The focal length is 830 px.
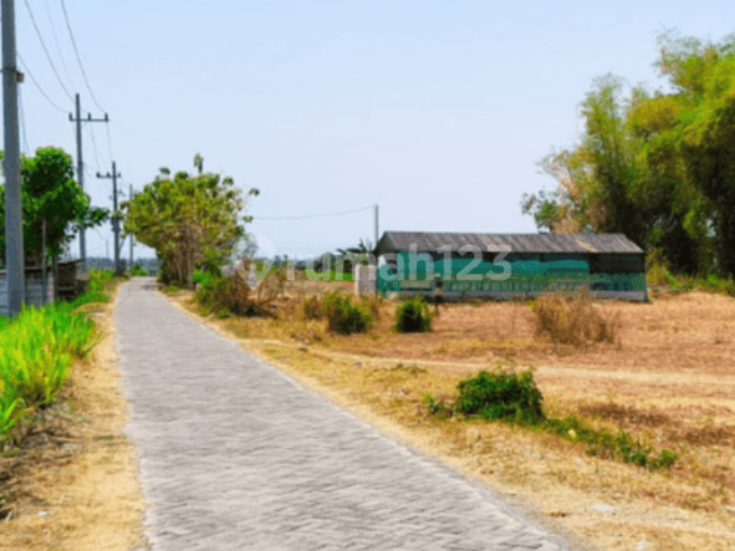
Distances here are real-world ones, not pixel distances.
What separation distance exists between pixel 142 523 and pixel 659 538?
3309 mm

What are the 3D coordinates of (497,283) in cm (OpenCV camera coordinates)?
(628, 39, 4036)

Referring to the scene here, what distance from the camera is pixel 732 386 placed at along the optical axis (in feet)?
41.7

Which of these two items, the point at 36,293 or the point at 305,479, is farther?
the point at 36,293

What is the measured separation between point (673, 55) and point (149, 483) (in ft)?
166

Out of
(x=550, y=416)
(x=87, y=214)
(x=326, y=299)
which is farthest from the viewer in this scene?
(x=87, y=214)

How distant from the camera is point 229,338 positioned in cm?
1995

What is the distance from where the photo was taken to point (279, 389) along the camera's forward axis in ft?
37.6

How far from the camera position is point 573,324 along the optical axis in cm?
1805

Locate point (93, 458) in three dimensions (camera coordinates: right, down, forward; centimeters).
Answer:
(-241, 161, 736)

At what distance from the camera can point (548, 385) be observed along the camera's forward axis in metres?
12.5

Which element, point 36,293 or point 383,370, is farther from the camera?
point 36,293

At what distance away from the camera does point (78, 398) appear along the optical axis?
10197 mm

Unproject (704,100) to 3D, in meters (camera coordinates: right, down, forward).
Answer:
(17.66, -9.14, 43.41)

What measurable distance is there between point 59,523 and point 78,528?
0.63 feet

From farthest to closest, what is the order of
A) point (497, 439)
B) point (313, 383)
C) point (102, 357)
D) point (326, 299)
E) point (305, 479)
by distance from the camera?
point (326, 299)
point (102, 357)
point (313, 383)
point (497, 439)
point (305, 479)

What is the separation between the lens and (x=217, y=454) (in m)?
7.40

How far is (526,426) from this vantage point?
356 inches

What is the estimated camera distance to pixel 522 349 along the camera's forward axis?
17.5 metres

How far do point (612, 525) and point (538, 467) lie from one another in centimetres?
166

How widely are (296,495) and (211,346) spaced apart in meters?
11.7

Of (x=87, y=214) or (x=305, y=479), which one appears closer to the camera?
(x=305, y=479)

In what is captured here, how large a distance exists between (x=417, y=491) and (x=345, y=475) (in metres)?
0.71
